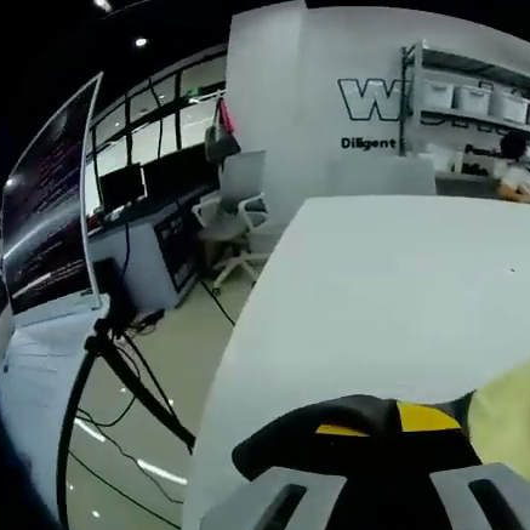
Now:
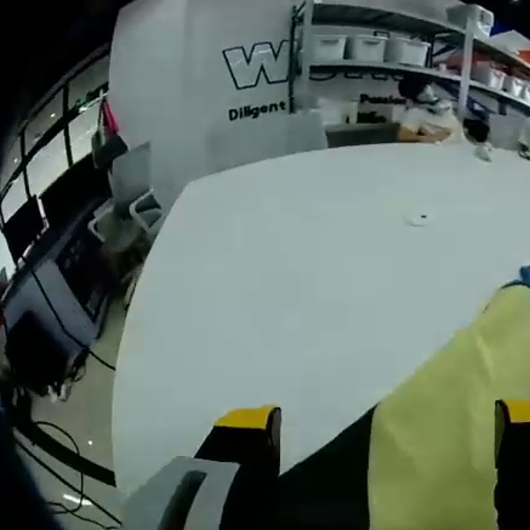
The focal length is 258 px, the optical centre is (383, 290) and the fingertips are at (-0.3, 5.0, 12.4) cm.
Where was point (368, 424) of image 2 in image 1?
[467, 404]
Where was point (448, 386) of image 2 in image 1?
[517, 391]
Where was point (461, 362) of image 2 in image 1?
out of view
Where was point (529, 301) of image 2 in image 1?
out of view
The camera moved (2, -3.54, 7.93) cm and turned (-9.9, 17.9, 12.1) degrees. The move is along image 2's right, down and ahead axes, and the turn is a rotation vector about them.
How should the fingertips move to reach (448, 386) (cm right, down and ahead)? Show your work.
In image 1: (517, 391)
Lens distortion: too large to triangulate
Depth by eye ≈ 18.6 cm
Right of the camera ≈ 5.0 cm
Down from the camera ≈ 7.4 cm
Offset = (right, down, depth) − fingertips = (5.0, 7.4, 18.6) − (-0.3, 5.0, 12.4) = (5.3, 2.4, 6.2) cm
If I closed now, would that point be between the fingertips? no
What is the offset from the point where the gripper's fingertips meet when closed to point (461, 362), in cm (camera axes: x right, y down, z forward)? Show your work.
In image 1: out of view, so can't triangulate
Depth by eye ≈ 20.7 cm
Right of the camera ≈ 6.7 cm
Down from the camera ≈ 6.1 cm
Offset = (right, down, depth) − fingertips = (6.7, 6.1, 20.7) − (-0.3, 5.0, 12.4) = (7.0, 1.1, 8.3) cm
If I closed now, would that point be between the fingertips? no
